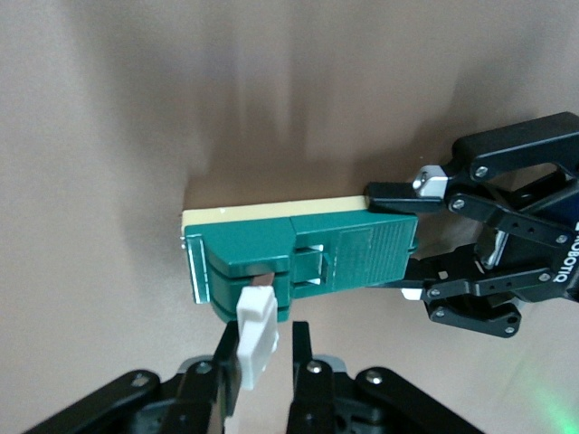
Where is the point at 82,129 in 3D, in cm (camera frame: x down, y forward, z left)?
(-3.9, 15.2, 9.1)

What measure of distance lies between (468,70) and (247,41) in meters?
0.11

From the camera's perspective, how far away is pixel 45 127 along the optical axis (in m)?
0.15

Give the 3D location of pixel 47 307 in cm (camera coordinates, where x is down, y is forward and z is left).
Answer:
(5.0, 19.4, 13.7)

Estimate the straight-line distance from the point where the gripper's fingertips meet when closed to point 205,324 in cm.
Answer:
7.7

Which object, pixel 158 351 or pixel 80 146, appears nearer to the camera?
pixel 80 146

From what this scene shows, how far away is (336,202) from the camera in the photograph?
0.19 meters

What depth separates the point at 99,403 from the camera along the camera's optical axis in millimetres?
99

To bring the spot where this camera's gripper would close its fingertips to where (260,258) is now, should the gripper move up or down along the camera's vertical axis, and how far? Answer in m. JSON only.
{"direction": "up", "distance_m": 0.042}

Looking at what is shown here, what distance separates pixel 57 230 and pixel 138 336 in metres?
0.09

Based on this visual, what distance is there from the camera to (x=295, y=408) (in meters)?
0.09

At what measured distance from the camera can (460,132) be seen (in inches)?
7.65

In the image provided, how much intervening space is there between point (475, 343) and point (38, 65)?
35.6 cm

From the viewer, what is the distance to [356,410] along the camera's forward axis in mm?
105

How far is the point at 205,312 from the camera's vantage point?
0.22 m

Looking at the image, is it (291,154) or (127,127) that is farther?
(291,154)

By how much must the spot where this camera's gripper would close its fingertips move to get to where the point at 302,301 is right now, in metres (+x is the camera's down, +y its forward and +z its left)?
(-0.004, 0.070, -0.018)

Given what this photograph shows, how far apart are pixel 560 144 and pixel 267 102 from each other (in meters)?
0.13

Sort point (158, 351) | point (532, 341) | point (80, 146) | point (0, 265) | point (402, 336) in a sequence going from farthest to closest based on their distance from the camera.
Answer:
1. point (532, 341)
2. point (402, 336)
3. point (158, 351)
4. point (0, 265)
5. point (80, 146)

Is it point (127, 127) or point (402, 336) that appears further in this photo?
point (402, 336)

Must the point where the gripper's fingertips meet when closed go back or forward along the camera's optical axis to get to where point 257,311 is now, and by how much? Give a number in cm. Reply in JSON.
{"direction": "back", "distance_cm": 2.8}

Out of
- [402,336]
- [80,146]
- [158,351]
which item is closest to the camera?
[80,146]

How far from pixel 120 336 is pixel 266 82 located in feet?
0.57

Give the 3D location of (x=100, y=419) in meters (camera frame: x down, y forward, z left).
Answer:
(0.054, 0.093, 0.051)

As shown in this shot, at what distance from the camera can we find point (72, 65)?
13.9cm

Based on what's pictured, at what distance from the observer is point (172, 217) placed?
0.599 feet

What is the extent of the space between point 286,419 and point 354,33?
300 millimetres
